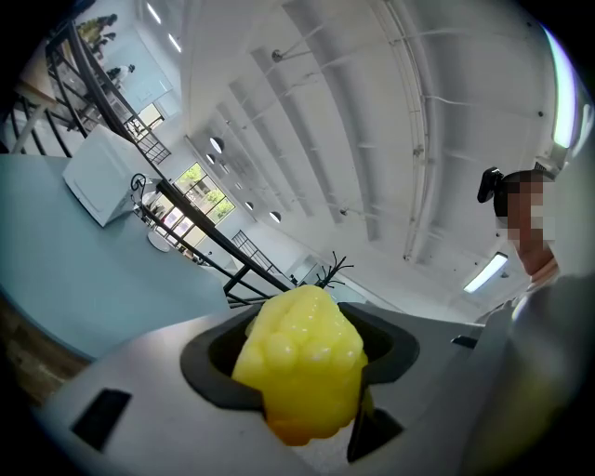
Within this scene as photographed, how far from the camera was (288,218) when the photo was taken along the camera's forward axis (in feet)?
23.088

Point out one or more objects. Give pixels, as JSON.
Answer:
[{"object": "yellow corn cob", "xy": [299, 372]}, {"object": "blue counter", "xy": [85, 279]}]

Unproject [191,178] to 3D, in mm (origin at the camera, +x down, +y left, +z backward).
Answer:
(-3028, 5626, -5970)

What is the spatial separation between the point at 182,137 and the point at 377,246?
30.800 feet

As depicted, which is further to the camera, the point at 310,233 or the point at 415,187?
the point at 310,233

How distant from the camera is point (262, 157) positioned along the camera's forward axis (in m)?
4.895

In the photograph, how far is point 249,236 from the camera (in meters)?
7.540

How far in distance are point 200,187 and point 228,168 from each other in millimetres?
2027

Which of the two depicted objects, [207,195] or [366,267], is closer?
[366,267]

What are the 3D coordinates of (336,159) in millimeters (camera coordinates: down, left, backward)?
(-1861, -890, -3063)

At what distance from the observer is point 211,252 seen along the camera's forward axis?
701.5cm

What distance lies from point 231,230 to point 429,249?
8514mm

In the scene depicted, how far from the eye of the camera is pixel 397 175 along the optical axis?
2199mm

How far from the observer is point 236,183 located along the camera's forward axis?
21.130ft

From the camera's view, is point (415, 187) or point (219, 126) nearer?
point (415, 187)

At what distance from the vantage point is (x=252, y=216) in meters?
8.037

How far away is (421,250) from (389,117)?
2840mm

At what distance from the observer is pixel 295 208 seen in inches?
255.14
